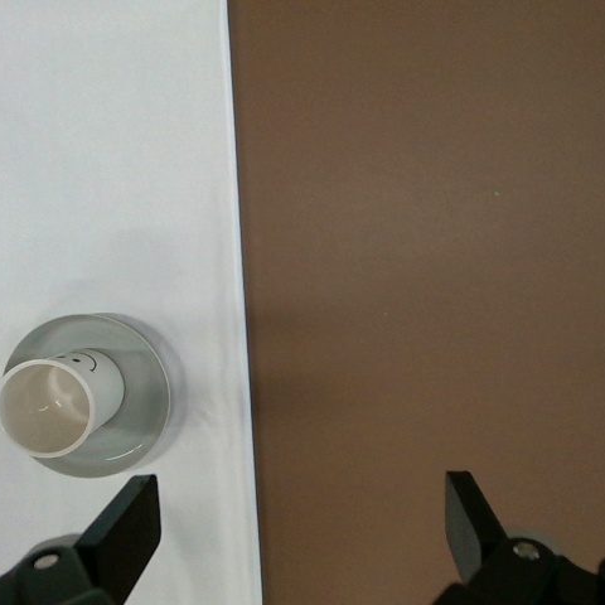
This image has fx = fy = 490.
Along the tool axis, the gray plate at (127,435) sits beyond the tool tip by 37 centimetres.
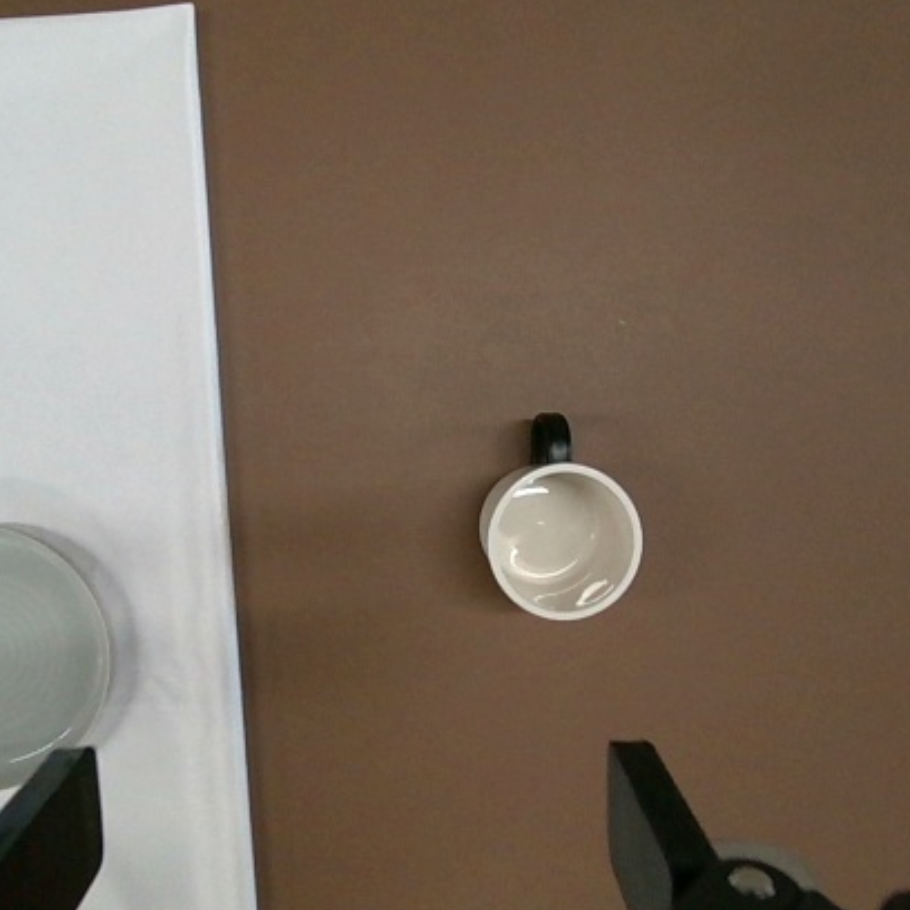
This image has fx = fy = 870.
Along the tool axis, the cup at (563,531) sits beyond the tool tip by 43 centimetres.
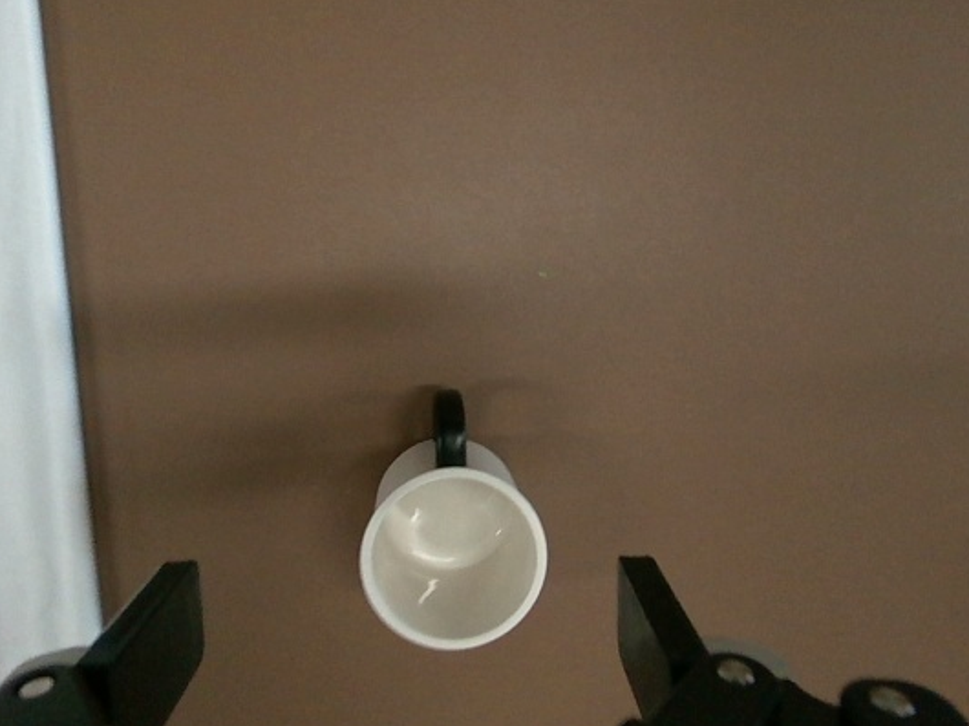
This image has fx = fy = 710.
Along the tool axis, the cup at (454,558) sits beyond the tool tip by 26 centimetres.
